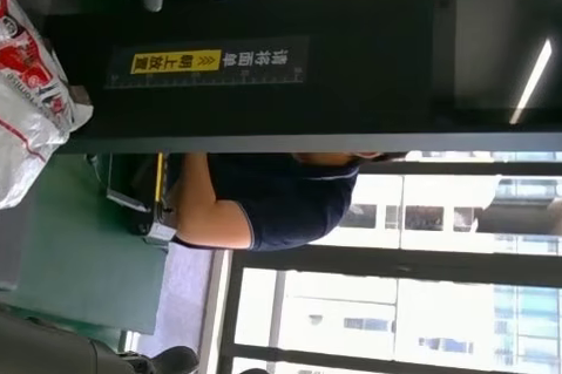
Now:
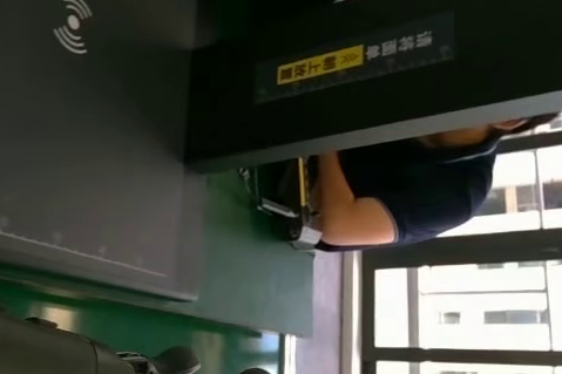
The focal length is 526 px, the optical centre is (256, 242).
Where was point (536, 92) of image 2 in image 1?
[370, 130]
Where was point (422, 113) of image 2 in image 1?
[267, 131]
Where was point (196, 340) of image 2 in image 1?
hidden
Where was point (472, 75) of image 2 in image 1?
[317, 102]
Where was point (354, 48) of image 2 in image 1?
[213, 52]
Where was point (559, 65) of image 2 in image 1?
[393, 108]
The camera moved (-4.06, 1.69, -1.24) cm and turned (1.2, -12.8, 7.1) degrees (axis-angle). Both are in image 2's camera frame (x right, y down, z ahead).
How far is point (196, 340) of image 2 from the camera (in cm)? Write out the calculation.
Same point in image 1: hidden, so can't triangulate
Estimated depth ≈ 62.9 cm
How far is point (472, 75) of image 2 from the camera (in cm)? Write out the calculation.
Same point in image 1: (317, 102)
Lens distortion: small
Corrected for the turn = (317, 102) rotated by (-1.2, 12.8, -7.1) degrees = (422, 93)
Parallax in x = 422 - 472 = -50 px
Pixels from centre = 422 - 256 = 166 px
Depth = (focal length * move right - pixels from centre * move ahead) / parallax = (526 * (-4.06) - 166 * (-1.24)) / (-50) = (-2135.56 - (-205.84)) / (-50) = -1929.72 / (-50) = 38.6 cm
